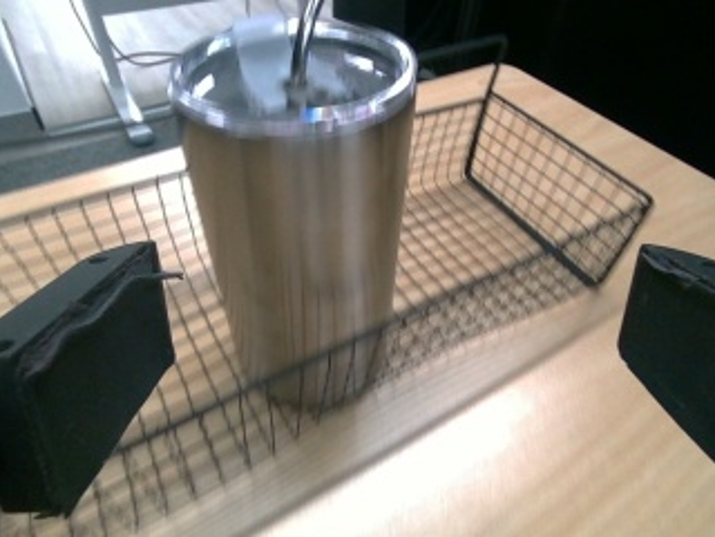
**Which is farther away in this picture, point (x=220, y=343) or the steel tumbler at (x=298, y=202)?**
point (x=220, y=343)

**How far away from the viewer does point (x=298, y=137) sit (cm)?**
14.8 cm

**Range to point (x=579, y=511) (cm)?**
24.4 cm

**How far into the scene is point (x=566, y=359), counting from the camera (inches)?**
12.1 in

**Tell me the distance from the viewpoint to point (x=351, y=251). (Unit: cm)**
19.0 cm

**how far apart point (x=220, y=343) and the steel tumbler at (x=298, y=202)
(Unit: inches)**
6.7 in

